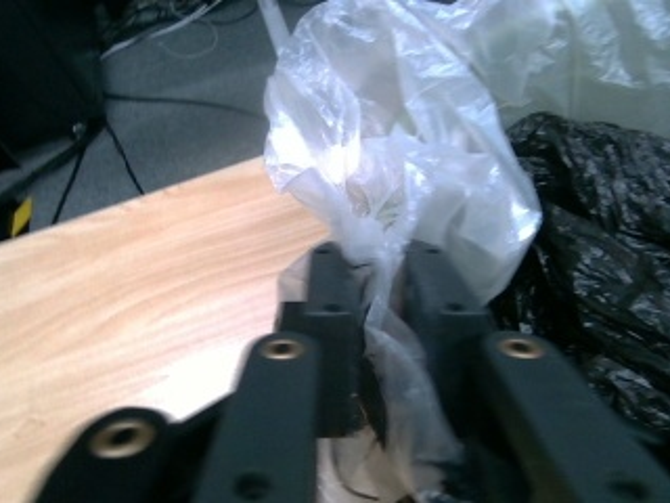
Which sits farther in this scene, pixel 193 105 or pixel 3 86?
pixel 193 105

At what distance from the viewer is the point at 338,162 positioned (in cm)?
12.0

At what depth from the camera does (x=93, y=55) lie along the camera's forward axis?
1453mm

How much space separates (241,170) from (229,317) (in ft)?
0.46

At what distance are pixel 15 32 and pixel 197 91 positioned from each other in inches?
19.16

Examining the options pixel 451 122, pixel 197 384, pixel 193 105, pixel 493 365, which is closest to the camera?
pixel 493 365

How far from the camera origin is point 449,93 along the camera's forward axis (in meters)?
0.13

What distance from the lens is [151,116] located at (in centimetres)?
139.8

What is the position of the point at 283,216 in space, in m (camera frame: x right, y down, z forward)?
(-0.043, -0.029, 0.380)

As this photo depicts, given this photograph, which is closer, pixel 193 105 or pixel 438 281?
pixel 438 281

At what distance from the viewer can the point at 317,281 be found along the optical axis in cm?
8.8

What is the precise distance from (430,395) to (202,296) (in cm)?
29.9

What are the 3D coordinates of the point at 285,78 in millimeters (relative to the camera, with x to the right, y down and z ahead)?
(-16, -55, 146)

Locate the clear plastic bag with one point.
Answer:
[398, 137]

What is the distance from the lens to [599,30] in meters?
0.17

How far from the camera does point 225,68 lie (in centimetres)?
147.5

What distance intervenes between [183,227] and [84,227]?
0.09 meters

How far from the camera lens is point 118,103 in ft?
4.75
